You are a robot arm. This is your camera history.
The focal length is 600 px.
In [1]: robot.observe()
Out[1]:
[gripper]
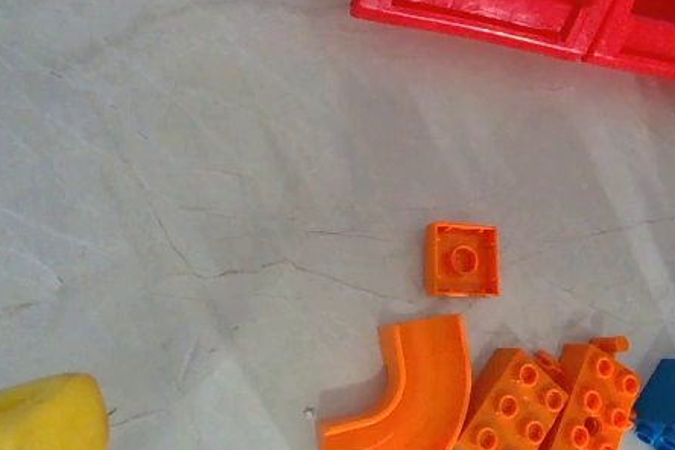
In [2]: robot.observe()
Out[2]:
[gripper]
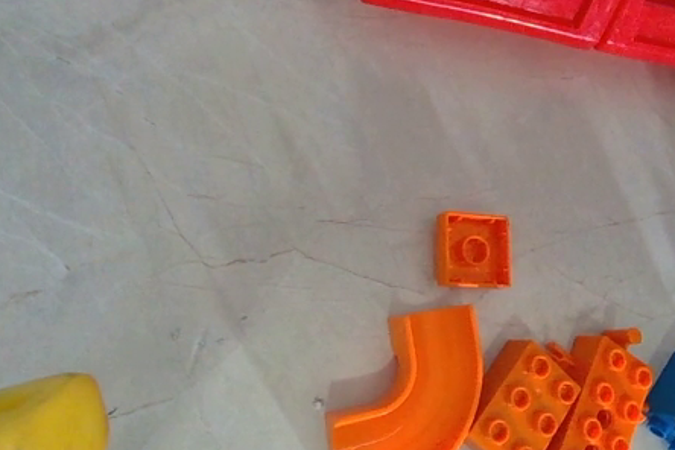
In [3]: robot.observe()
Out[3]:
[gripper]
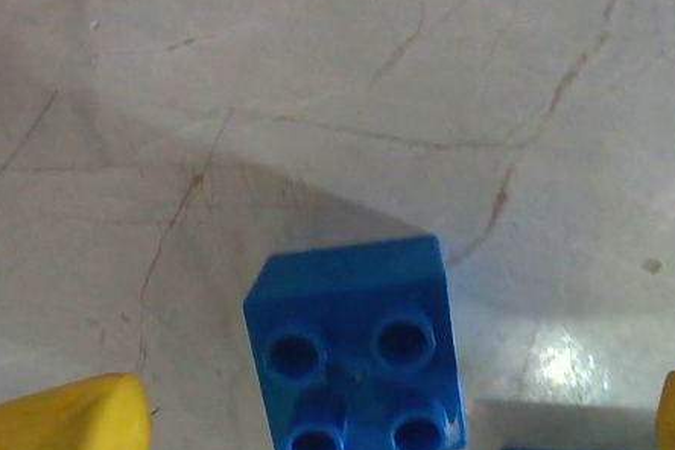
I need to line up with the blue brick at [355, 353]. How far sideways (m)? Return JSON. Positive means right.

{"right_m": -0.007}

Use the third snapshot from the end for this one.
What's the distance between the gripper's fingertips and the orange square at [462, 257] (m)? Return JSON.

{"result_m": 0.177}

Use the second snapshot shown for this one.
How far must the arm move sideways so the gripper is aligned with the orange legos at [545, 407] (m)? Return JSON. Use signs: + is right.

{"right_m": 0.061}

